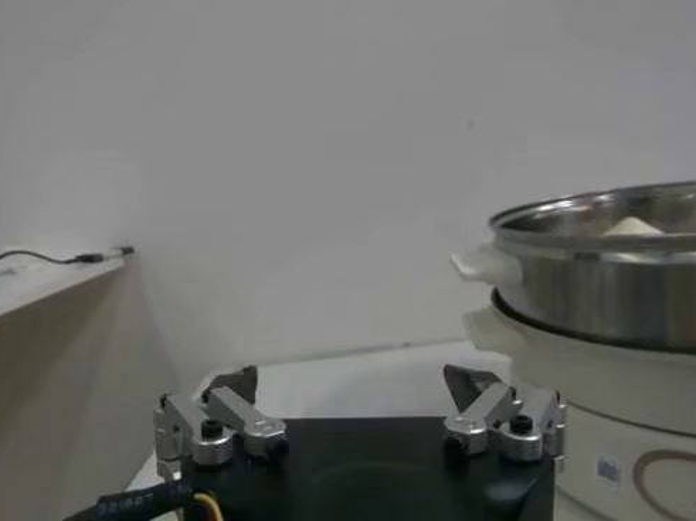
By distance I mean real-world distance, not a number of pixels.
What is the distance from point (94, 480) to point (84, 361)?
0.225m

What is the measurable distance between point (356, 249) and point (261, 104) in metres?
0.256

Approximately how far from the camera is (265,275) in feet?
2.373

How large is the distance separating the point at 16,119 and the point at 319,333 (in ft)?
1.848

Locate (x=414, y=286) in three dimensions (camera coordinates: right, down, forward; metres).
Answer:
(0.102, 0.041, 0.730)

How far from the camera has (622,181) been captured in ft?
2.290

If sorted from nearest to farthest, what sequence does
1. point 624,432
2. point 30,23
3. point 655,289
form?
point 655,289 → point 624,432 → point 30,23

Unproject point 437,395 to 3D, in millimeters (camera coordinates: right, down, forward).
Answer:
(110, 168, 582)

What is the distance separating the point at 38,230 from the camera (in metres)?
0.705

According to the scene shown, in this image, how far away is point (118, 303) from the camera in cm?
72.9

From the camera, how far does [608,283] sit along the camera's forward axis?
0.297m

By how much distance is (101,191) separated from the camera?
27.35 inches

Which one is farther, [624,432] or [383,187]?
[383,187]

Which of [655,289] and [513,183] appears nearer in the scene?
[655,289]

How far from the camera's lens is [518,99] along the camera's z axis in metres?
0.674

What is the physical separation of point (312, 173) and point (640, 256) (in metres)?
0.487

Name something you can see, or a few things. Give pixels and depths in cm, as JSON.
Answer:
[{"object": "steamer", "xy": [649, 285], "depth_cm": 28.1}]

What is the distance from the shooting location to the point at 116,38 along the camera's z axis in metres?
0.653
